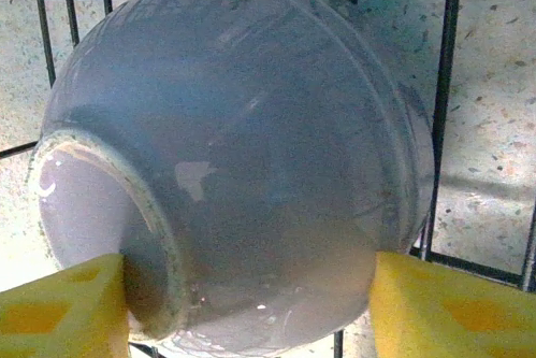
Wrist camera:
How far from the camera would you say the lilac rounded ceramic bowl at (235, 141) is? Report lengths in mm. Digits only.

77

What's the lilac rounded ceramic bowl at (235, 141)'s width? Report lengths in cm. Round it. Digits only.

9

